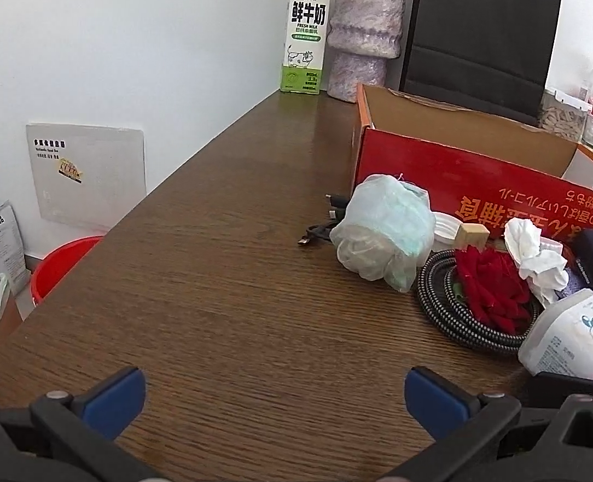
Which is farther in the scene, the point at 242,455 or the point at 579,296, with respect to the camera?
the point at 579,296

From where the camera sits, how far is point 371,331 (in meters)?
0.219

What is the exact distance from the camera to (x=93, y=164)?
101.1 cm

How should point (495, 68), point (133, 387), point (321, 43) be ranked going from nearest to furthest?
point (133, 387), point (495, 68), point (321, 43)

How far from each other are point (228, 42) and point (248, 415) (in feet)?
2.679

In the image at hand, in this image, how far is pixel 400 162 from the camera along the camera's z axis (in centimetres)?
30.2

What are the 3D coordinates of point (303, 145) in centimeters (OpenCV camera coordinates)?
(0.9, -11.1, 46.6)

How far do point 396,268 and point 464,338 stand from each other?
56 millimetres

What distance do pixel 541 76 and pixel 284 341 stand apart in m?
0.683

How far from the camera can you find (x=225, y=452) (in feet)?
0.485

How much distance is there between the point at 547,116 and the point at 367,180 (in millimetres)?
601

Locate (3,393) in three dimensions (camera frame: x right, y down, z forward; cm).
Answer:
(-14.0, 7.1, 14.8)

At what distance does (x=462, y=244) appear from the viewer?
10.67 inches

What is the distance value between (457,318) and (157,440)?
16.9 centimetres

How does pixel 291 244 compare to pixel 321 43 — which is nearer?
pixel 291 244

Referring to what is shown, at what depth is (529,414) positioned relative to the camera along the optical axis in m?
0.086

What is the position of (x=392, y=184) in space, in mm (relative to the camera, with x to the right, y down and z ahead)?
(57, -34, 238)

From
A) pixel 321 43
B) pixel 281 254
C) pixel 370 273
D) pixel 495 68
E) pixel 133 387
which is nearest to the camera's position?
pixel 133 387

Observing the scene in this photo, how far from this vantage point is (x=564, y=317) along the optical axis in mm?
180

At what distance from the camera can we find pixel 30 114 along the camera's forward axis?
38.15 inches

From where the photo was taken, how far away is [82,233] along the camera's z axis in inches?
45.25

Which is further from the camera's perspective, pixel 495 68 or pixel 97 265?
pixel 495 68

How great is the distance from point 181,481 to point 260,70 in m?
0.824
